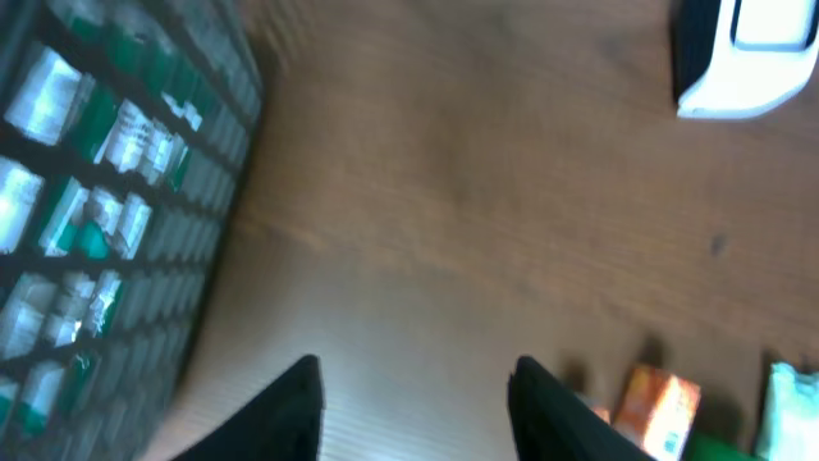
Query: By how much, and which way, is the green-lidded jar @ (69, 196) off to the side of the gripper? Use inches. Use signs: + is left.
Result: 4.8
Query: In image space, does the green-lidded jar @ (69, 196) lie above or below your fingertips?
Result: above
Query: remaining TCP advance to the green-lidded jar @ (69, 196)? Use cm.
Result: 6.7
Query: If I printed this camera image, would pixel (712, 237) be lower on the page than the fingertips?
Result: no
